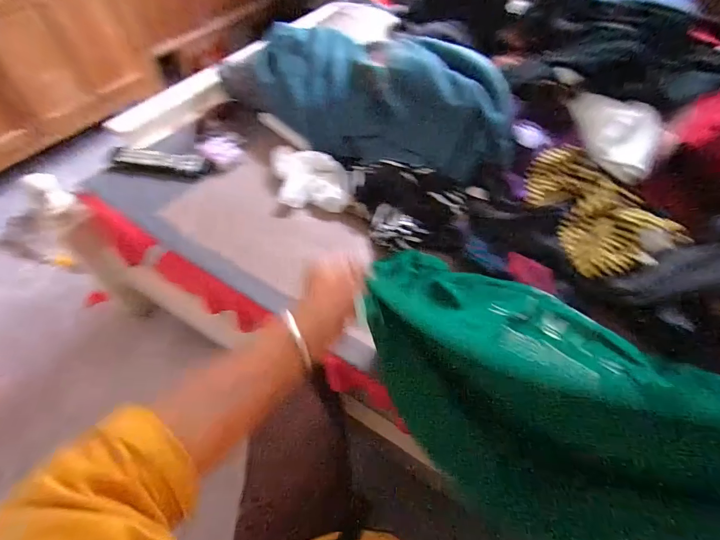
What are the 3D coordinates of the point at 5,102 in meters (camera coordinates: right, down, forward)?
(-1.060, -0.502, 1.058)

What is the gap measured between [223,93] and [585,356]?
3.103 feet

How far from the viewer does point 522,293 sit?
0.573m

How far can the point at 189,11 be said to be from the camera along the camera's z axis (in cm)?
144.3

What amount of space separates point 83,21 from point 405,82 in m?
1.149

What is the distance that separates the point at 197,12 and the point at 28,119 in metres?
0.787

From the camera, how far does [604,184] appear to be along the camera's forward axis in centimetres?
64.7

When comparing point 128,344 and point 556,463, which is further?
point 128,344

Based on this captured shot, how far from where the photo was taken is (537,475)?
539mm

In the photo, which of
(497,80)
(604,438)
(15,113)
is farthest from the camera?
(15,113)

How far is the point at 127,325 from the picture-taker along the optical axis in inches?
44.19

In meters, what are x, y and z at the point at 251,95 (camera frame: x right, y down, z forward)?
(-0.253, -0.405, 0.822)

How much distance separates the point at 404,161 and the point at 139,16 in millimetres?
1264

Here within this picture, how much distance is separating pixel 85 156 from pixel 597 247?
1.674 m

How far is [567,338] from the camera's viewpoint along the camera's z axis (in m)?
0.550

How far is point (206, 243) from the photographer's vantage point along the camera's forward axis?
66.0 cm

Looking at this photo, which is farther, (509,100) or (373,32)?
(373,32)

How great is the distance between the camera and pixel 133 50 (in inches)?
51.38

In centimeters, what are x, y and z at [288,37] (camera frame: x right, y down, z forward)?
(-15.0, -49.2, 74.9)

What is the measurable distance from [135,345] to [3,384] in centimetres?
31.3

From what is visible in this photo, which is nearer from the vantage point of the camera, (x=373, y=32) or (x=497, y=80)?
(x=497, y=80)

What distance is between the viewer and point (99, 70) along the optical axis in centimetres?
123.3

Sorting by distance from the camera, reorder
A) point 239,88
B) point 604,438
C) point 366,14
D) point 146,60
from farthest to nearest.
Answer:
1. point 146,60
2. point 366,14
3. point 239,88
4. point 604,438
